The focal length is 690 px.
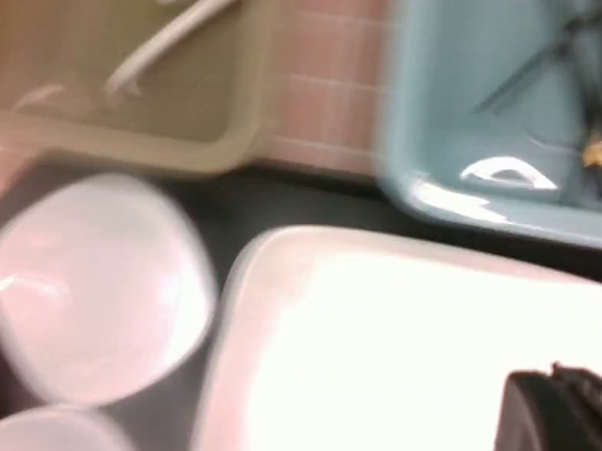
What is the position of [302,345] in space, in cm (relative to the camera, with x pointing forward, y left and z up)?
(39.0, -0.1, -6.8)

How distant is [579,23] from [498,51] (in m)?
0.04

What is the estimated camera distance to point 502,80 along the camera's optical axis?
39.2cm

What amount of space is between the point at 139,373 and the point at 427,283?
0.17m

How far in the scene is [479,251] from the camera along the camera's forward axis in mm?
377

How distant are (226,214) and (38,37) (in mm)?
176

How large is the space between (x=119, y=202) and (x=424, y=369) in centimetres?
19.6

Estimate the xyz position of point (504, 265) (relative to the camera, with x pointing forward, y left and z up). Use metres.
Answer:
(0.368, -0.108, -0.021)

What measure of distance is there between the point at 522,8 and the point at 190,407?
0.965 feet

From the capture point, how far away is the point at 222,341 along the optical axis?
15.29 inches

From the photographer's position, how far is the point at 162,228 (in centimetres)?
39.2

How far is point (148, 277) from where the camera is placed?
0.41 metres

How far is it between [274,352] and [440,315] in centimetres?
9.5

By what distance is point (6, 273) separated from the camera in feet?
1.35

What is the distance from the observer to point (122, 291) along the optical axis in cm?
41.4

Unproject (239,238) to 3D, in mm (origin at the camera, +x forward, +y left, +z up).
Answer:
(408, 37, -8)

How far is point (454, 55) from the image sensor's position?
39.9cm

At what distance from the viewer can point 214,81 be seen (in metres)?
0.43

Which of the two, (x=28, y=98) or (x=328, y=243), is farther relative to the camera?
(x=28, y=98)
